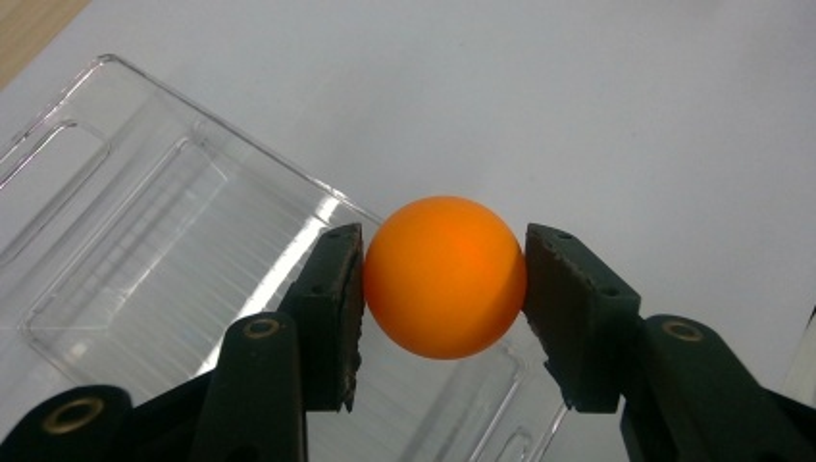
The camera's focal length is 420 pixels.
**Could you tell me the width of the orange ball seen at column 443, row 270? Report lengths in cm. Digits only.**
3.4

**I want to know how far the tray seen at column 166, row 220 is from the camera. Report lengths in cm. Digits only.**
24.8

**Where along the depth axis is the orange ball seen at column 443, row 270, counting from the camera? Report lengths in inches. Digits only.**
3.1

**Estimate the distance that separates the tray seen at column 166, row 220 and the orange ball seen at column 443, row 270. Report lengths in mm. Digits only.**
227

